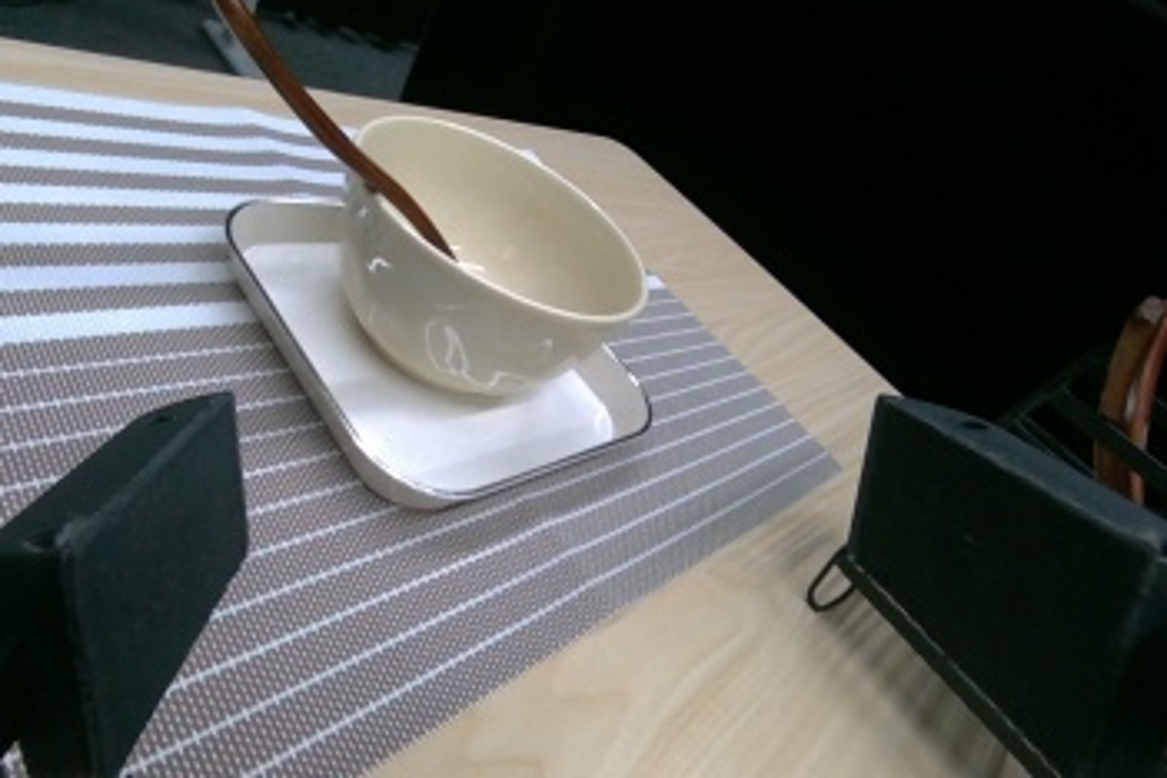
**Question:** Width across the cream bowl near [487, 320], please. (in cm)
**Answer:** 10.2 centimetres.

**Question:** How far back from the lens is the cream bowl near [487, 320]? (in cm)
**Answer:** 23.3 centimetres.

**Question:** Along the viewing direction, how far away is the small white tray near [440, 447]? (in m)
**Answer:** 0.261 metres.

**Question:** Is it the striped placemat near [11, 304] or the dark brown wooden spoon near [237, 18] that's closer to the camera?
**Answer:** The dark brown wooden spoon.

